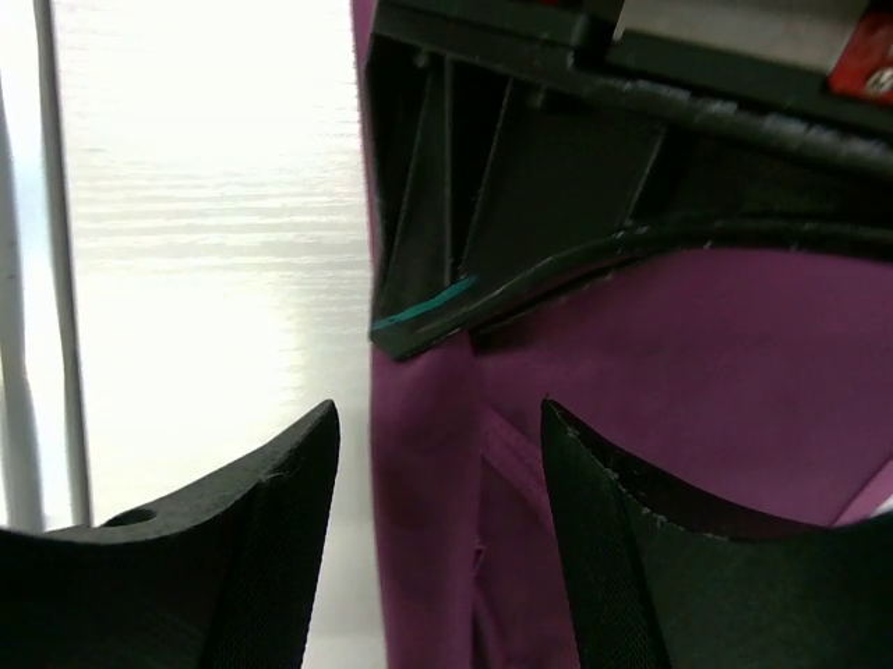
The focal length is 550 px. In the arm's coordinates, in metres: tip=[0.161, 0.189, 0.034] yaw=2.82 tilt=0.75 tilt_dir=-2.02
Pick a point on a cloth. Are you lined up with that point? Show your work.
Cloth: at (736, 368)
Going straight down, the gripper lands at: (435, 409)
Error right in the picture ~ 0.106 m
Error up in the picture ~ 0.005 m
Picture right, in the arm's axes = (cos(yaw), sin(yaw)) = (cos(2.82), sin(2.82)) = (-0.949, 0.316)
Picture up, in the arm's axes = (-sin(yaw), cos(yaw)) = (-0.316, -0.949)
Move = error right * picture right + error up * picture up = 0.106 * (-0.949, 0.316) + 0.005 * (-0.316, -0.949) = (-0.102, 0.029) m
Target = tip + move = (0.161, 0.189) + (-0.102, 0.029) = (0.059, 0.218) m
Length of the move = sqrt((-0.102)**2 + 0.029**2) = 0.106 m
Lined up (within 0.02 m)? 0.106 >= 0.02, so no
